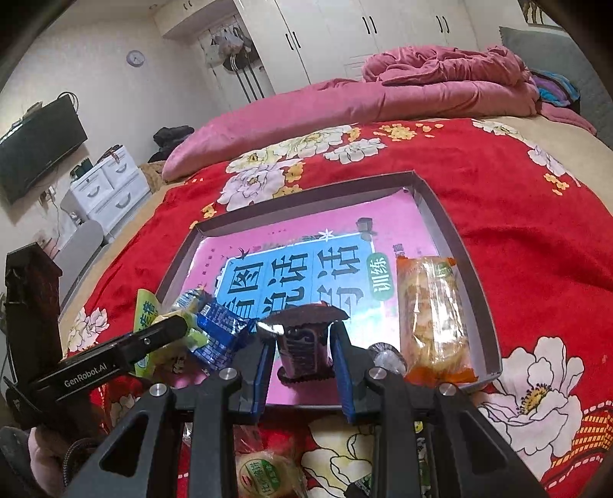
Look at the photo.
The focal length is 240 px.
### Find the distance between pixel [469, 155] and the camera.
24.9 cm

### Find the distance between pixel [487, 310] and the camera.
11.1 cm

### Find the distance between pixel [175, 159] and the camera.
70.4 cm

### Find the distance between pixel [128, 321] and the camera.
27.6 cm

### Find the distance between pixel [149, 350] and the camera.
13.9 cm

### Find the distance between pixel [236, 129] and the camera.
57.9 cm

